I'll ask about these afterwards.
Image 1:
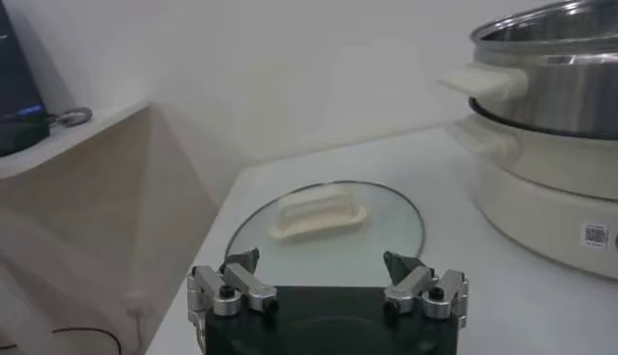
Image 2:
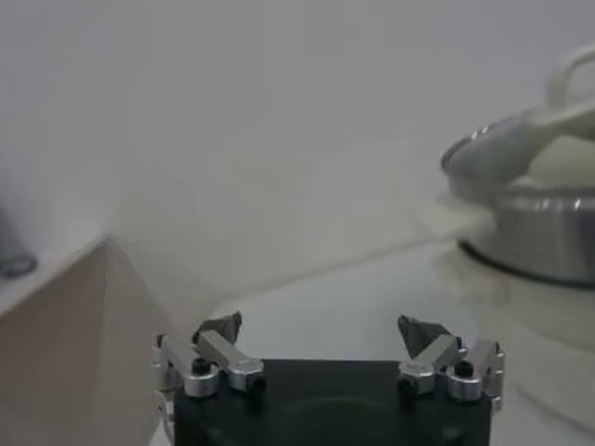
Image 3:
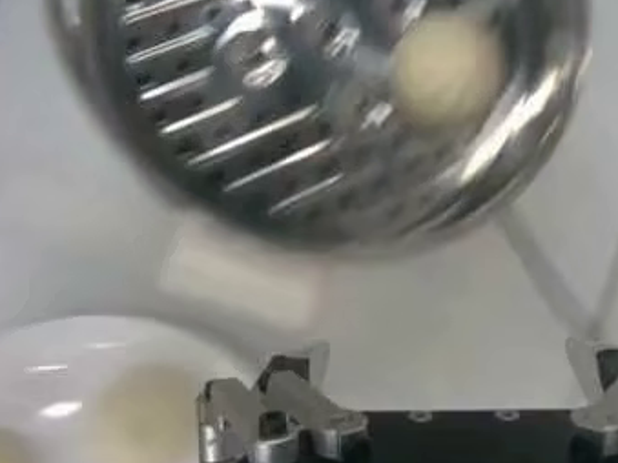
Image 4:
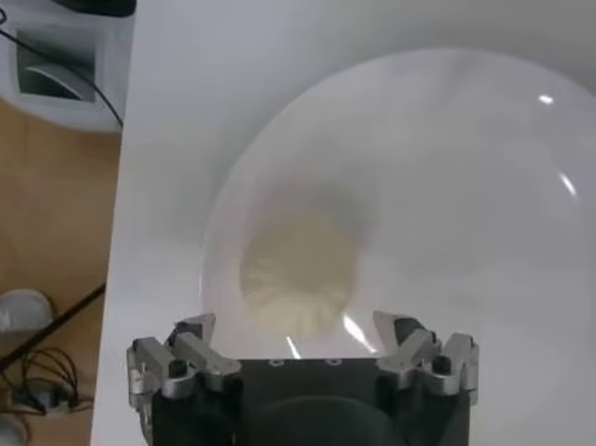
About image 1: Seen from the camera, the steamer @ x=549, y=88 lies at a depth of 24 cm.
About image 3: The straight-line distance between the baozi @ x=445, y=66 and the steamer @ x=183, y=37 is 16 cm.
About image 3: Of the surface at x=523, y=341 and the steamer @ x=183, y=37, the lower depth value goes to the steamer @ x=183, y=37.
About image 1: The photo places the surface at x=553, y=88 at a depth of 24 cm.
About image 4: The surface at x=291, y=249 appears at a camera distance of 28 cm.
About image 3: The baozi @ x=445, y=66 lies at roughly 36 cm from the camera.
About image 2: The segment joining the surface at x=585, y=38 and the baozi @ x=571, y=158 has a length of 33 cm.
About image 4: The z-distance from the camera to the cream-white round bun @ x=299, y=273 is 28 cm.
